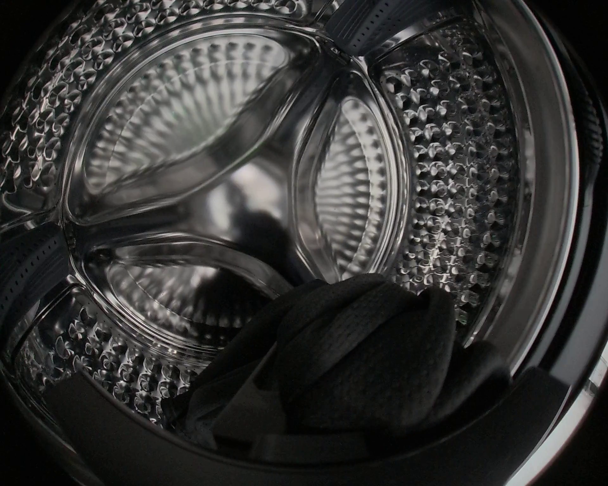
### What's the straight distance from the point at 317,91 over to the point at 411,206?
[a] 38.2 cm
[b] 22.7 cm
b

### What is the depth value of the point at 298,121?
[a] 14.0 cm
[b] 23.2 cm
a

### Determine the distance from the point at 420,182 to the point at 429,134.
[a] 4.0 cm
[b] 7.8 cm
b

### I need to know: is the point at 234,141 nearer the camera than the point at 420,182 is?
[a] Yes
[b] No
a

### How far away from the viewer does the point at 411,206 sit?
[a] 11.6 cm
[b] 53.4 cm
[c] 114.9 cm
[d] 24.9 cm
d

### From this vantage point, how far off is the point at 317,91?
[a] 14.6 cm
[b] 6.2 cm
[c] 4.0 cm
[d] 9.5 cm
a

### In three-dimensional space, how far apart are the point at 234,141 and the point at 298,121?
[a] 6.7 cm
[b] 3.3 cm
a

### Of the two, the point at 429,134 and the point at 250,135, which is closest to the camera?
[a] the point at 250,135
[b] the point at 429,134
a

